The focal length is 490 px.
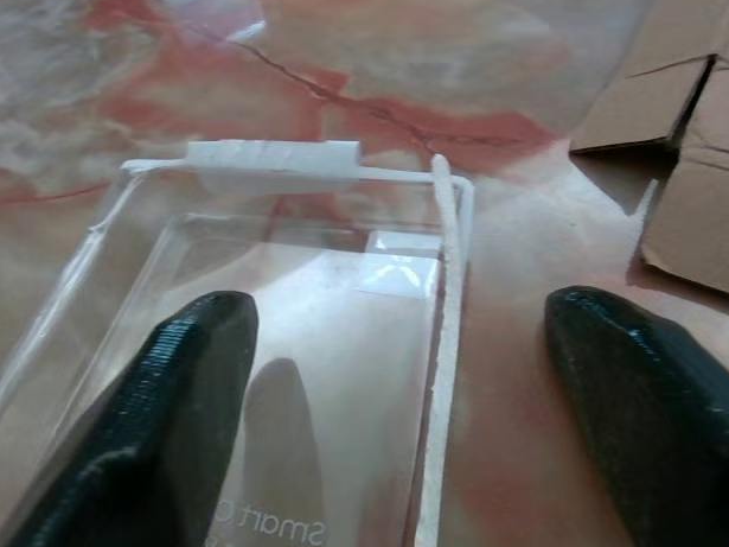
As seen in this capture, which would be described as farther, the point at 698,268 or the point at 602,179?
the point at 602,179

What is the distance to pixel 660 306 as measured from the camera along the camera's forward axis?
4.17 inches

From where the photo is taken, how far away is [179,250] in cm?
14.3

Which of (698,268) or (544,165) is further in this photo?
(544,165)

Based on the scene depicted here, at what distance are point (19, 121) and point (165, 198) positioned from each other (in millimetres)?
114

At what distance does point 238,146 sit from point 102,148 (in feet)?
0.27

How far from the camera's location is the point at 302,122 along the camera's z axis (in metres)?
0.17

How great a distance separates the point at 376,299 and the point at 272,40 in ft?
0.47

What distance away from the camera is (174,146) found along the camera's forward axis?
0.18m

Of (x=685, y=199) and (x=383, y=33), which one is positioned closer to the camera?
(x=685, y=199)

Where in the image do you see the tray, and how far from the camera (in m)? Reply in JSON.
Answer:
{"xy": [301, 343], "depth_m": 0.119}

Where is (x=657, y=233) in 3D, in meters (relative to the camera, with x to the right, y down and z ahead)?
(0.066, -0.009, 0.110)

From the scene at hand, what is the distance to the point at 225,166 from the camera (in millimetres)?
139

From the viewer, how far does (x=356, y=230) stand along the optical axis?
13.6 cm

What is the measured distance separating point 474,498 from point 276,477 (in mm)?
41

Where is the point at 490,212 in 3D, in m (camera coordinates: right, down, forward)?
(0.034, -0.016, 0.131)

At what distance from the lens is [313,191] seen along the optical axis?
5.57 inches

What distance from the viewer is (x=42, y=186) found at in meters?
0.18
